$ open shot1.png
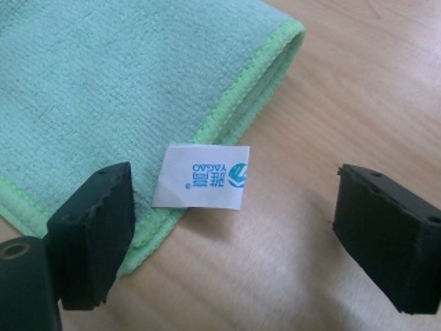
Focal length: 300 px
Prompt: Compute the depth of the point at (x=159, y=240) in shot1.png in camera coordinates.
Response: 10.0 cm.

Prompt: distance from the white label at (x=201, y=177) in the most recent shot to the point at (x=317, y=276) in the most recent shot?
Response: 5.3 cm.

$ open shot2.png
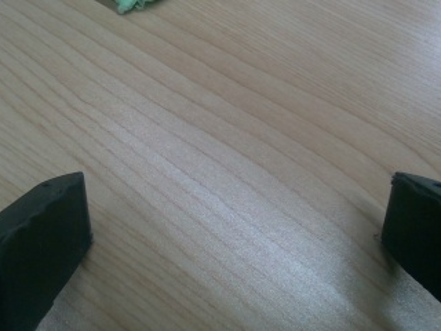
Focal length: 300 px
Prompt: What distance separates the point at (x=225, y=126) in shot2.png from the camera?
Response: 11.6 cm.

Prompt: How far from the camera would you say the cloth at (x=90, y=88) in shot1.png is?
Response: 10.2 cm.

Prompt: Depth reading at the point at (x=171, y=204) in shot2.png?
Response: 10.1 cm.

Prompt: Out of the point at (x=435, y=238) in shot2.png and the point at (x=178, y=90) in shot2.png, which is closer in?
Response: The point at (x=435, y=238) in shot2.png.

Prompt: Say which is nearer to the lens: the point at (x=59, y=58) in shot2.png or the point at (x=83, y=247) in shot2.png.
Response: The point at (x=83, y=247) in shot2.png.

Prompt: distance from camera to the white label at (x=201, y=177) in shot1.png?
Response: 8.7 cm.

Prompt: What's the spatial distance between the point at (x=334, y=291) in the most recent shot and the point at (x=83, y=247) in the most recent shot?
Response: 7.5 cm.

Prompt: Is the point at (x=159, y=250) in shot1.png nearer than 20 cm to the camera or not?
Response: Yes.

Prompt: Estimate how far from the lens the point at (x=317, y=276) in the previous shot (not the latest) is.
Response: 10.2 cm.

